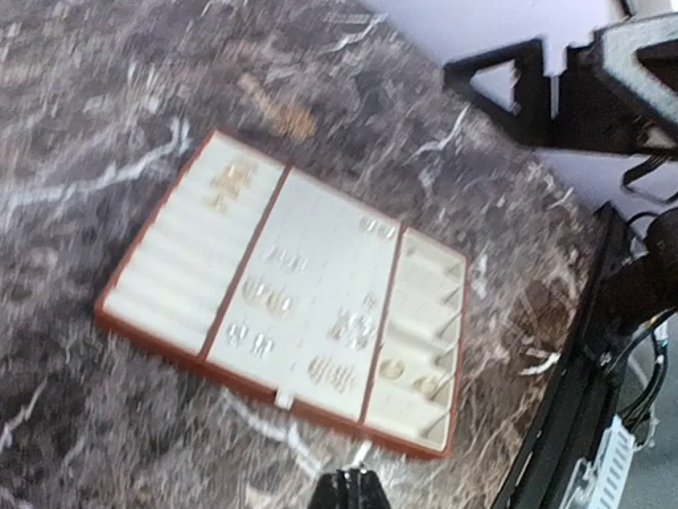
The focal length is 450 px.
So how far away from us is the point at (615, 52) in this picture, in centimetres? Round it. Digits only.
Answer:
12
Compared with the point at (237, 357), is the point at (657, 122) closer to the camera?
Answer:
Yep.
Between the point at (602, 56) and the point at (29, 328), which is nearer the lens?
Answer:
point at (602, 56)
